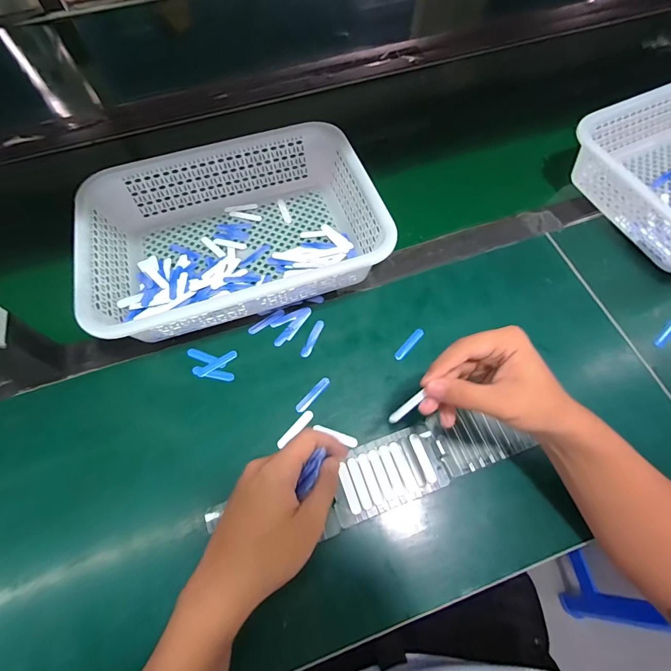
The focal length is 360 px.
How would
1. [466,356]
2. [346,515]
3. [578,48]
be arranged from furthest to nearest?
[578,48], [346,515], [466,356]

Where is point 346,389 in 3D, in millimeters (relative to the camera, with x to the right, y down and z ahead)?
(13, 64, 427)

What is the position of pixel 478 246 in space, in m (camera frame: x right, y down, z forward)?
(0.204, -0.127, 0.516)

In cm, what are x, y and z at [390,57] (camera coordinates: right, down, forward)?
(11.2, -56.1, 73.3)

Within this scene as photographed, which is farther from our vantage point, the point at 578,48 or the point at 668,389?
the point at 578,48

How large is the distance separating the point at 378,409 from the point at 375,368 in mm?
50

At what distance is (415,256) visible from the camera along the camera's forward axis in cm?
51.3

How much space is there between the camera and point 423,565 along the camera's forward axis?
348 mm

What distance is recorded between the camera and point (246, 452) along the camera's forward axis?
406mm

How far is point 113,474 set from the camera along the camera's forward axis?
403 millimetres

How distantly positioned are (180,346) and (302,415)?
7.10 inches

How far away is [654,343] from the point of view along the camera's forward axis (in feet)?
1.477

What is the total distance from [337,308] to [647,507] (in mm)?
353

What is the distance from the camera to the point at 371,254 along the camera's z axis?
43.4cm

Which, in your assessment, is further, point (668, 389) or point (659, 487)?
point (668, 389)

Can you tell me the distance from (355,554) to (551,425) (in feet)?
0.700

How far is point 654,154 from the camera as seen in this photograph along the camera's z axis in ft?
1.935

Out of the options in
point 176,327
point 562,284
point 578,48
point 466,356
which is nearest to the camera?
point 466,356

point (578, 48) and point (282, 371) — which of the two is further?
point (578, 48)

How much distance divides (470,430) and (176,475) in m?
0.321

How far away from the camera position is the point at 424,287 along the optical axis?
484 millimetres

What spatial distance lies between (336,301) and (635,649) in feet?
3.611

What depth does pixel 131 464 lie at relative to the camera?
405 mm
